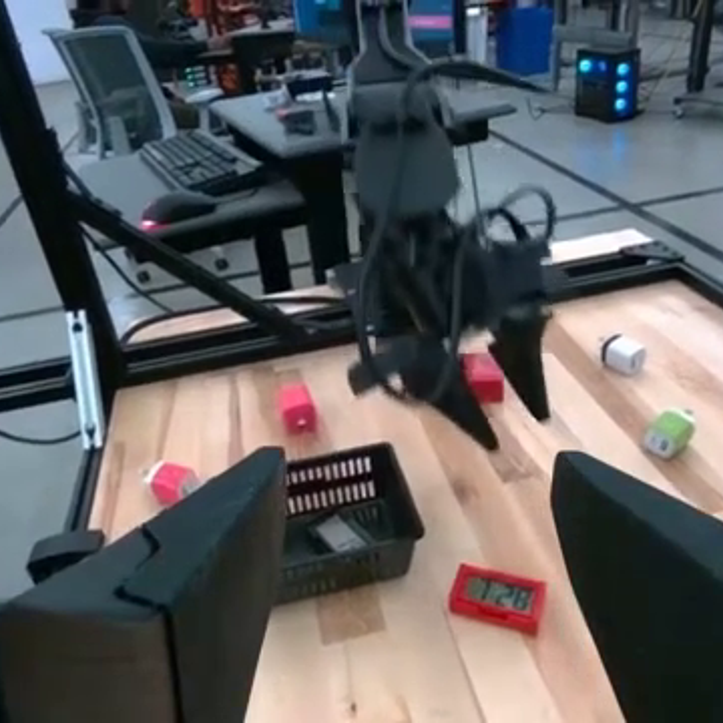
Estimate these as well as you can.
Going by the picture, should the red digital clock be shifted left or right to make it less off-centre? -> Left.
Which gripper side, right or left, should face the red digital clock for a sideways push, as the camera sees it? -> Right.
